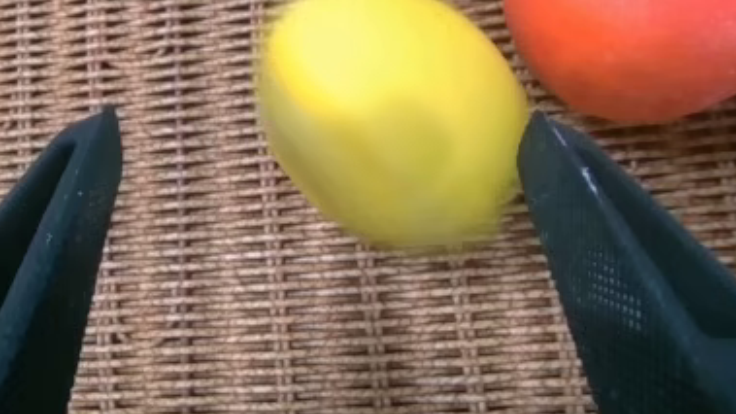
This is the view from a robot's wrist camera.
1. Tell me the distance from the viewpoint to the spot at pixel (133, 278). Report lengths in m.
Maybe 0.204 metres.
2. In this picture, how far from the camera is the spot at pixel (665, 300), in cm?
8.8 centimetres or so.
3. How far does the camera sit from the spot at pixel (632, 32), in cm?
I'd estimate 16.4 centimetres.
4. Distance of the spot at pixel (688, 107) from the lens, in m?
The camera is 0.181 metres from the spot at pixel (688, 107).
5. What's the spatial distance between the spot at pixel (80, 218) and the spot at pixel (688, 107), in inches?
The distance is about 6.2 inches.
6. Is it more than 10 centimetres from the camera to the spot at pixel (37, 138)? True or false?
True
